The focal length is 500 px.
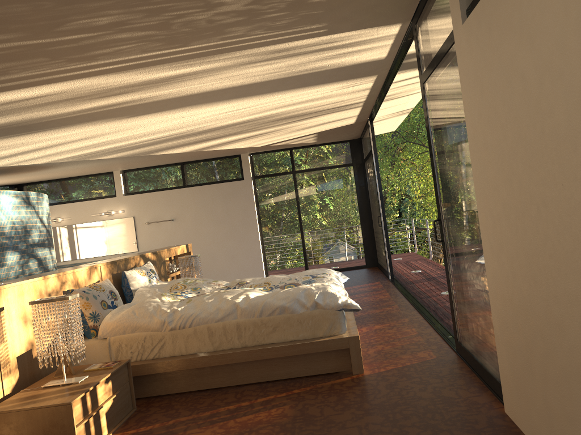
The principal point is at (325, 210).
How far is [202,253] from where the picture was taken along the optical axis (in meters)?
9.53

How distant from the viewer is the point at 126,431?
3.03 metres

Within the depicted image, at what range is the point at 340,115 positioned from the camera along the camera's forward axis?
22.0 ft

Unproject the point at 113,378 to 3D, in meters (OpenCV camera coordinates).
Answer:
(-1.34, 1.07, 3.16)

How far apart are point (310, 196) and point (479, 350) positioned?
22.2 ft

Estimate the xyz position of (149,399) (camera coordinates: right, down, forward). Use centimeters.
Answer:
(-125, 135, 356)

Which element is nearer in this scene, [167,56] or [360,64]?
[167,56]

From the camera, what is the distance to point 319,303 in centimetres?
363

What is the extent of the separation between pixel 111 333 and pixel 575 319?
123 inches

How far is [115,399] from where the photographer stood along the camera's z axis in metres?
3.15

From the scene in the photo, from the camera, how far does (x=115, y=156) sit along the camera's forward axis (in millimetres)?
5231

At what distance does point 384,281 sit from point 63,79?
557 centimetres

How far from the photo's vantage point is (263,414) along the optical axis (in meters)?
3.00

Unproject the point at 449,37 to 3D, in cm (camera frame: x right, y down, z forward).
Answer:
(69, -97, 280)

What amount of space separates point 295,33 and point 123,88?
1.20m

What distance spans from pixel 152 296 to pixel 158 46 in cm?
206

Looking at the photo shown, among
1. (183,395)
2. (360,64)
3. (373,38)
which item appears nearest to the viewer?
(183,395)

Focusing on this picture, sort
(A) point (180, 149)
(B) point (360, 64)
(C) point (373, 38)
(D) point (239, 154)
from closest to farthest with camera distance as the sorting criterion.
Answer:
(C) point (373, 38) < (B) point (360, 64) < (A) point (180, 149) < (D) point (239, 154)

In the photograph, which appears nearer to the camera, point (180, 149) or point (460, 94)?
point (460, 94)

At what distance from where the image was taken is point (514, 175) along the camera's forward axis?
2.05m

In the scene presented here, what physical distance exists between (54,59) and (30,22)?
431 millimetres

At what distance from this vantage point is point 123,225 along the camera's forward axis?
9517 mm

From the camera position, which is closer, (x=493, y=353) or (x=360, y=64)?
(x=493, y=353)
